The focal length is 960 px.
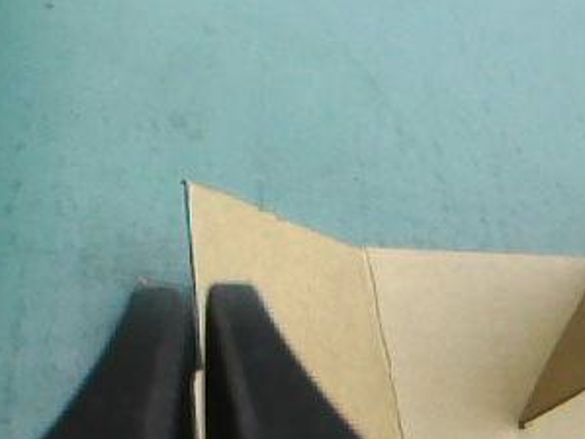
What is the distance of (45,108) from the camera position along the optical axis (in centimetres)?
37.4

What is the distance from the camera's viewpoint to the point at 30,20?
38.9 cm

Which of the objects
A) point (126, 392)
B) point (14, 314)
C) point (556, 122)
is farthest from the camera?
point (556, 122)

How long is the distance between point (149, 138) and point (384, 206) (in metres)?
0.102

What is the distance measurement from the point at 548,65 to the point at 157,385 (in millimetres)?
422

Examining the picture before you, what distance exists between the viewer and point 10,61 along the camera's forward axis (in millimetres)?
377

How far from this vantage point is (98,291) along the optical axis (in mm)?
348

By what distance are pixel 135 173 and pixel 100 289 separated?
5.1 cm

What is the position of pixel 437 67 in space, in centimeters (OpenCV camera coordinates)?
(6.7, -7.1, 45.6)

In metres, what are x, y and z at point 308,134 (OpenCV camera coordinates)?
(0.007, -0.036, 0.412)

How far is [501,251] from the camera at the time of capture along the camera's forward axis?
419 millimetres

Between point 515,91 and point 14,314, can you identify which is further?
point 515,91

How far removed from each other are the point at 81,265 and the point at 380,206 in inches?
5.08

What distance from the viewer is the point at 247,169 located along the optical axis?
39.3 centimetres

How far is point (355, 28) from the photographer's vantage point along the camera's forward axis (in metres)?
0.450

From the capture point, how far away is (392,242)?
1.319 feet

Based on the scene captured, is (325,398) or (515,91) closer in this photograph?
(325,398)

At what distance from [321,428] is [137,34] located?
0.339 meters

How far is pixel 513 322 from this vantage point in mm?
400

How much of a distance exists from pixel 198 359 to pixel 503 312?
0.300m

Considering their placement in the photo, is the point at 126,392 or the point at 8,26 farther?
the point at 8,26

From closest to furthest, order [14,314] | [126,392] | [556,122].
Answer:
[126,392] → [14,314] → [556,122]

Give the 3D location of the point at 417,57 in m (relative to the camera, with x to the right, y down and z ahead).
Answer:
(0.058, -0.076, 0.455)
